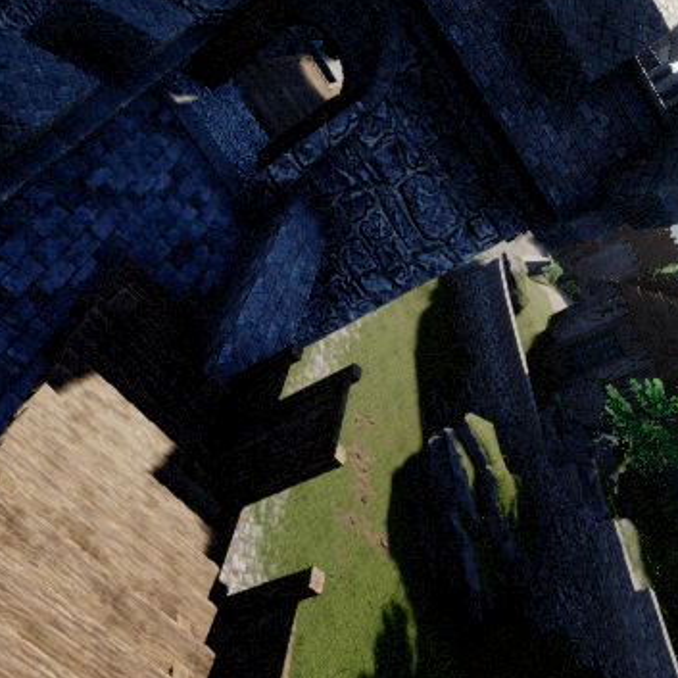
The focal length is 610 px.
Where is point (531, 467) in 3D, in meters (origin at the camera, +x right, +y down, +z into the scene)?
(9.82, 6.34, 31.44)

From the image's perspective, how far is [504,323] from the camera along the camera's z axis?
121 feet

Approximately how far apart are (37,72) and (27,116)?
0.84 metres

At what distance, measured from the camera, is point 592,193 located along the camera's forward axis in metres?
9.33

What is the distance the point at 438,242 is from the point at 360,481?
17870 millimetres

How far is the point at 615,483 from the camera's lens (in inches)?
1202

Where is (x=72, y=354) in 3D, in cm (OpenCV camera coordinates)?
(-216, 9, 531)

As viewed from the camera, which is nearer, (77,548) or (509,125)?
(77,548)

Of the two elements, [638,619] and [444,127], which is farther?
[638,619]

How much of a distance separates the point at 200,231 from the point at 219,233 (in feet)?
1.56

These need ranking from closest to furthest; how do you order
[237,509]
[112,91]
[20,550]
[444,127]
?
[20,550]
[237,509]
[112,91]
[444,127]

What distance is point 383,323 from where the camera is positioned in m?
34.5

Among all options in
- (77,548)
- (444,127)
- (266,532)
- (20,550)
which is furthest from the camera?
(266,532)

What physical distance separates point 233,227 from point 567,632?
80.3 ft

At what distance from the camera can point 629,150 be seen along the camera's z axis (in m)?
8.83

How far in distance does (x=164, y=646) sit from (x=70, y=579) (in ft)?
2.33

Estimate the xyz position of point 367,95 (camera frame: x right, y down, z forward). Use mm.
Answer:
(516, -4240, 10168)

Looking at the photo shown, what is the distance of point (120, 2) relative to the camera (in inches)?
322

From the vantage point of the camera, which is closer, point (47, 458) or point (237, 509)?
point (47, 458)

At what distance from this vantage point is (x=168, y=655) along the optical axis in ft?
13.0

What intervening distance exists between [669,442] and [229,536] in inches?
1071

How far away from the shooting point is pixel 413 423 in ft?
107

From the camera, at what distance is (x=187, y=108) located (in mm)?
11393
